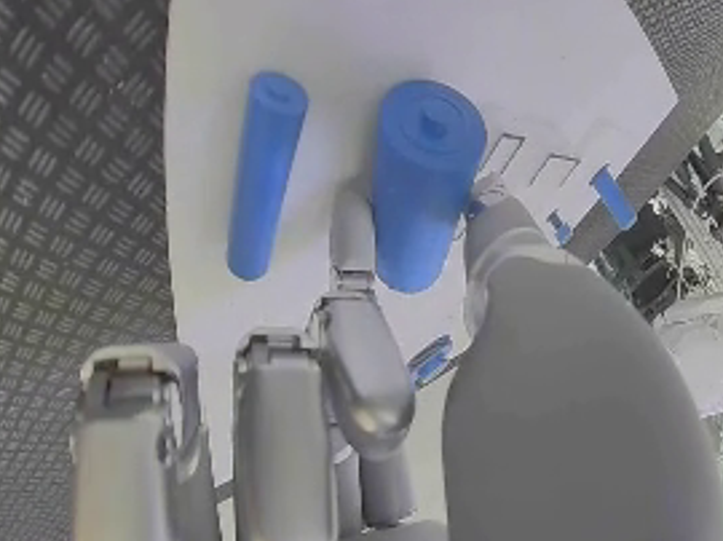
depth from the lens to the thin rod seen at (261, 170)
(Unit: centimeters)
7.8 centimeters or so.
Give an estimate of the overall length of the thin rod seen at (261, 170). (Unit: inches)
1.9 inches, roughly.
